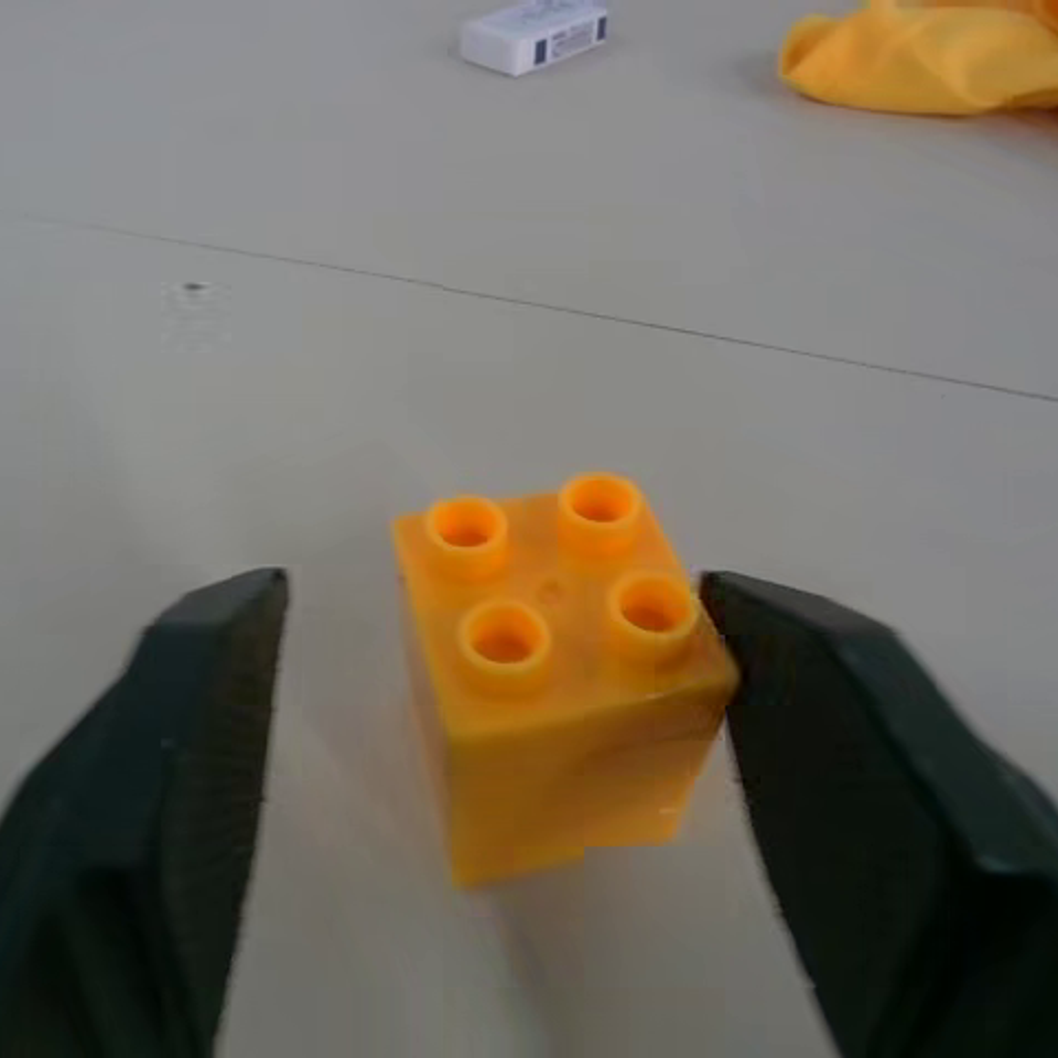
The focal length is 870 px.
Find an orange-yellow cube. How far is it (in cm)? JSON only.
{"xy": [560, 673], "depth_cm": 9.2}
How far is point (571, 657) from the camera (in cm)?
9.3
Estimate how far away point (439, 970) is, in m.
0.103
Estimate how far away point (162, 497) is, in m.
0.169
